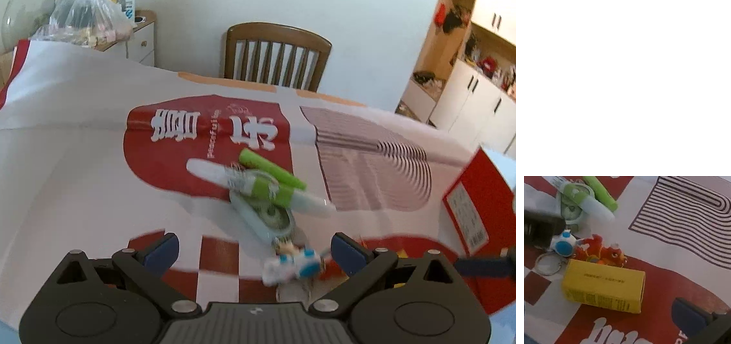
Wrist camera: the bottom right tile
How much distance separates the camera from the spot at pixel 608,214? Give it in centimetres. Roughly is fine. Its depth is about 25 cm.
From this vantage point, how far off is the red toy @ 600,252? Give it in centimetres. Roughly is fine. Close to 23 cm.
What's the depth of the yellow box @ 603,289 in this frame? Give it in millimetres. 194 mm or so.
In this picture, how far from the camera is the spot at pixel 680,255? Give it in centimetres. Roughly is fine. I'd say 27 cm.
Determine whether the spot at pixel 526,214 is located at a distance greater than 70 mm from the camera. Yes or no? Yes.
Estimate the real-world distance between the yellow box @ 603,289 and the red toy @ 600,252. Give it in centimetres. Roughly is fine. roughly 5 cm
